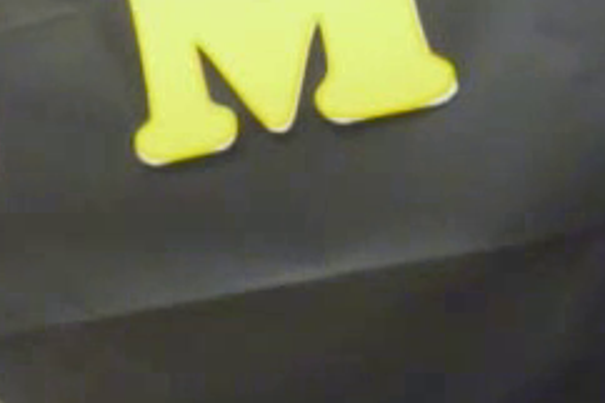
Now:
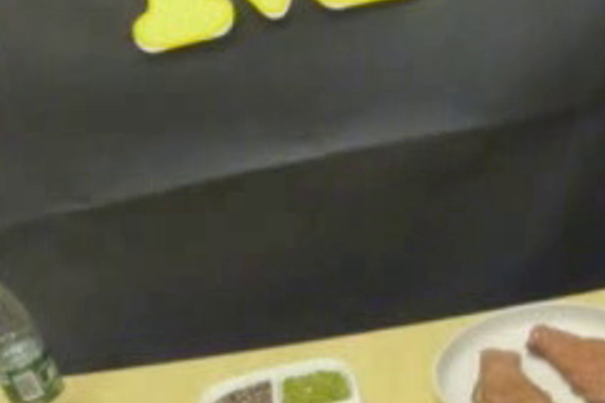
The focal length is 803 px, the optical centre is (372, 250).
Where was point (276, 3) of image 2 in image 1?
[280, 116]
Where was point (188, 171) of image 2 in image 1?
[192, 283]
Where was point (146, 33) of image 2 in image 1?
[148, 145]
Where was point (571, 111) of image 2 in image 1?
[585, 231]
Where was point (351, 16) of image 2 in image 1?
[358, 130]
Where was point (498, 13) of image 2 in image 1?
[511, 126]
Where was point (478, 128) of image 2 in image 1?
[488, 244]
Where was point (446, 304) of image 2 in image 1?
out of view
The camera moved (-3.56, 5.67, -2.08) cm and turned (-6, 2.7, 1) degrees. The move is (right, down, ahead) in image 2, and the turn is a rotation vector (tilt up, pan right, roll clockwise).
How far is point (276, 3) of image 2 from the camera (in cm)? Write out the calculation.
In image 1: (280, 116)
Lens distortion: too large to triangulate
Estimated depth ≈ 85.5 cm
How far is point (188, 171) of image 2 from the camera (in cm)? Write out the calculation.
In image 1: (192, 283)
Lens distortion: too large to triangulate
Estimated depth ≈ 90.6 cm
